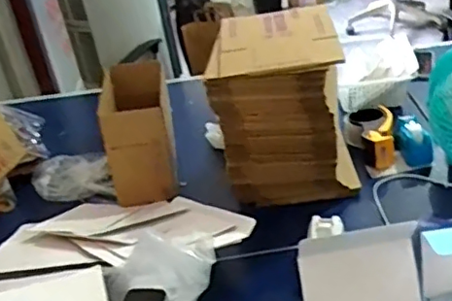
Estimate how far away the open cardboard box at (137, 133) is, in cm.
115.2
